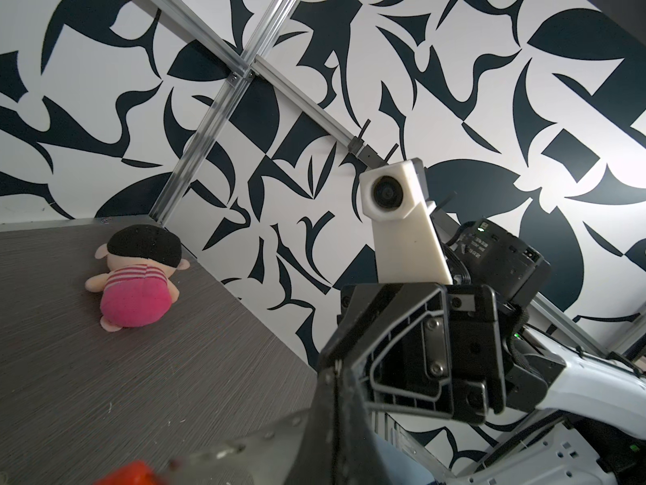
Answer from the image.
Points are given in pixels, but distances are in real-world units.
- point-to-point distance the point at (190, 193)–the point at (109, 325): 15.6 inches
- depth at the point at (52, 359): 14.1 inches
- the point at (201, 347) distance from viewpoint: 20.0 inches
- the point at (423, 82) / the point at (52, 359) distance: 30.0 inches
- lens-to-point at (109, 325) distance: 16.9 inches
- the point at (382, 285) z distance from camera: 6.6 inches
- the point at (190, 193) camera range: 29.2 inches
